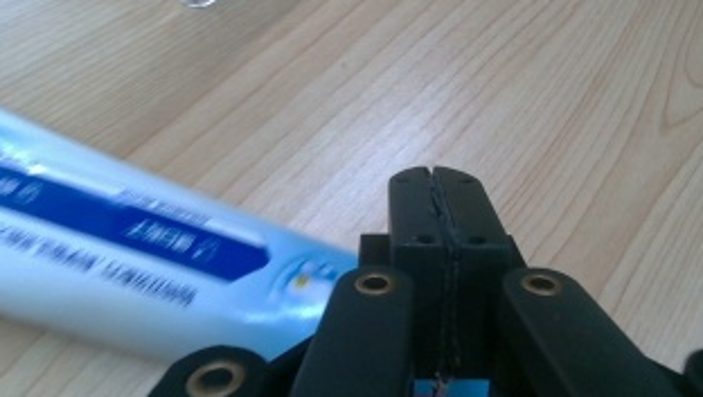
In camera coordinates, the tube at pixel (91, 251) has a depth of 11.5 centimetres.
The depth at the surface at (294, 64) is 17.8 centimetres.
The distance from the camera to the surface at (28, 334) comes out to 13.4 centimetres.
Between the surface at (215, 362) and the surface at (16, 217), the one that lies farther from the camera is the surface at (16, 217).
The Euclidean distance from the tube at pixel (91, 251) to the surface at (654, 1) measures 23.3 centimetres.
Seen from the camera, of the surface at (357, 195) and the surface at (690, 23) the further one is the surface at (690, 23).
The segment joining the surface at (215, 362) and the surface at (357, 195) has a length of 9.7 centimetres.
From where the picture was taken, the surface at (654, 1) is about 20.5 centimetres away.
